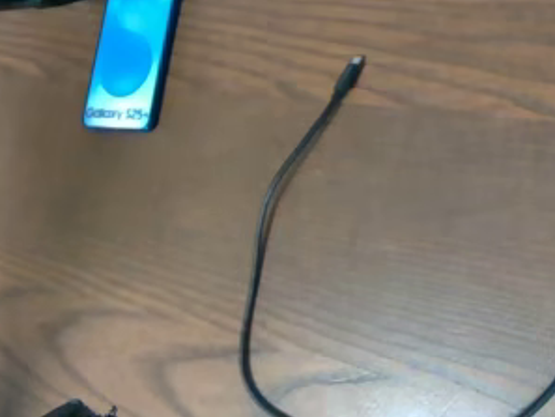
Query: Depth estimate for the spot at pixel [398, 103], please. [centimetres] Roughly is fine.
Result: I'd estimate 41cm.
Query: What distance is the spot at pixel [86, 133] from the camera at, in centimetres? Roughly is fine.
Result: Estimated at 55cm.
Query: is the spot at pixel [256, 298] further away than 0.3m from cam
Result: yes
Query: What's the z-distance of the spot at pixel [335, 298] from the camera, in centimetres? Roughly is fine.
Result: Looks like 41cm.
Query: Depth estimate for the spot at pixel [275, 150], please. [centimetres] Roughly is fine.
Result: I'd estimate 45cm.
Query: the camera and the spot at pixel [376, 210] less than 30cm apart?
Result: no
